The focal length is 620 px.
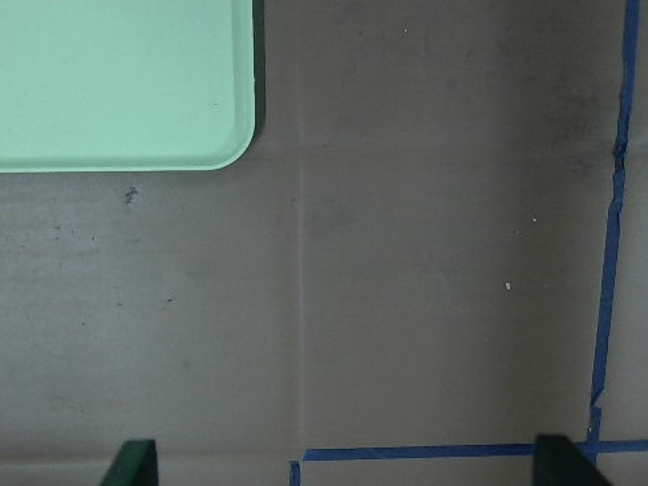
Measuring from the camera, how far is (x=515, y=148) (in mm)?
444

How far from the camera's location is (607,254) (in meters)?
0.466

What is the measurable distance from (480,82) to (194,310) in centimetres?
26.0

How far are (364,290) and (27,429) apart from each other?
0.907 ft

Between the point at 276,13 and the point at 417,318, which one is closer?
the point at 276,13

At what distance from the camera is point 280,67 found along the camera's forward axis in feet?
1.372

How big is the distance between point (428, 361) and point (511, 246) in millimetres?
107

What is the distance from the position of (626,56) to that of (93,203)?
38.6 centimetres

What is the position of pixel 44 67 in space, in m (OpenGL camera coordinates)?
(-0.188, 0.118, -0.404)

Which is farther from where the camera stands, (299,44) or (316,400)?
(316,400)

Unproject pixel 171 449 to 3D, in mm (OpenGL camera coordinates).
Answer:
(-117, -159, -473)

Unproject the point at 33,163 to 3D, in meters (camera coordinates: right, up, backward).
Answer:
(-0.201, 0.055, -0.417)

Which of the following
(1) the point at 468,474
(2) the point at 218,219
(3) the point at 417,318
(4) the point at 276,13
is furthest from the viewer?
(1) the point at 468,474

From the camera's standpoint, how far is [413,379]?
1.564ft

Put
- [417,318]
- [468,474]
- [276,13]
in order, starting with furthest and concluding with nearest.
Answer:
[468,474]
[417,318]
[276,13]

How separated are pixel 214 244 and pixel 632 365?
0.333 meters

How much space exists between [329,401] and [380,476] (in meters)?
0.076

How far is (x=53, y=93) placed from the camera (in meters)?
0.408

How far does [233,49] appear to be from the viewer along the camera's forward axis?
0.412 metres

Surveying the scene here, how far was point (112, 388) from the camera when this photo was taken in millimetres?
459

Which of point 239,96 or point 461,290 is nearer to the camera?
point 239,96

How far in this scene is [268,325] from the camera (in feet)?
1.502

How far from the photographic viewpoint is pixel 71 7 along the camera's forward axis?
0.397 meters
